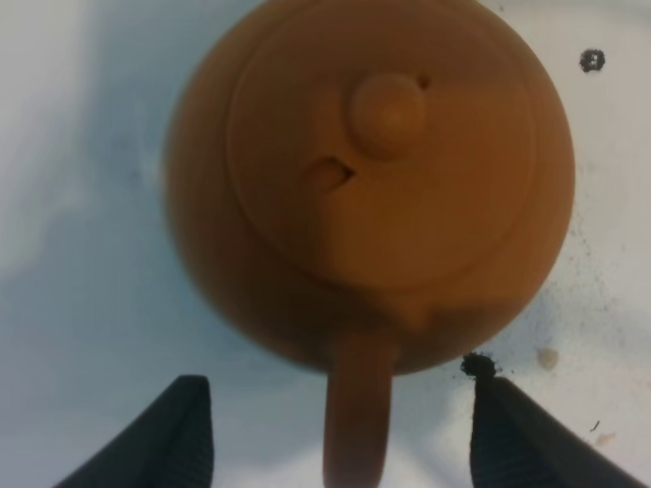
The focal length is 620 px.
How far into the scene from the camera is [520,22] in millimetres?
183

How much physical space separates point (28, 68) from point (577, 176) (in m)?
0.16

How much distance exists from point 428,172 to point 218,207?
0.133ft

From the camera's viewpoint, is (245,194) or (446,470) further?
(446,470)

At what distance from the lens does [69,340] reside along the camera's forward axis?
0.17 m

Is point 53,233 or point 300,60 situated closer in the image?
point 300,60

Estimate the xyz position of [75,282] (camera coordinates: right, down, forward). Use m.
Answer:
(-0.071, 0.011, 0.176)

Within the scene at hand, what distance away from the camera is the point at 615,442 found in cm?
17.5

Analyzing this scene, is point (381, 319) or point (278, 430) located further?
point (278, 430)

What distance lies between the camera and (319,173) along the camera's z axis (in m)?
0.11

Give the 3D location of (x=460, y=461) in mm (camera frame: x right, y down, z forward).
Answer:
(38, 61, 174)

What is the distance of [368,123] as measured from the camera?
0.11 meters

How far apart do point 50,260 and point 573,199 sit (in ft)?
0.49

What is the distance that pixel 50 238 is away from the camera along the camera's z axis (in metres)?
0.18

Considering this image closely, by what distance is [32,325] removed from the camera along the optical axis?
17.5 cm

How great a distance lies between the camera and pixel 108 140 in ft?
0.59

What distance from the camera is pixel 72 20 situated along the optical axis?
18.1 cm

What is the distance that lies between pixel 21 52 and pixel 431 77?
0.422ft

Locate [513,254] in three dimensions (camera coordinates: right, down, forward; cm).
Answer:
(3.6, 0.2, 12.0)

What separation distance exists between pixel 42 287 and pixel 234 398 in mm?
63

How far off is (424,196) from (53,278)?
117 millimetres
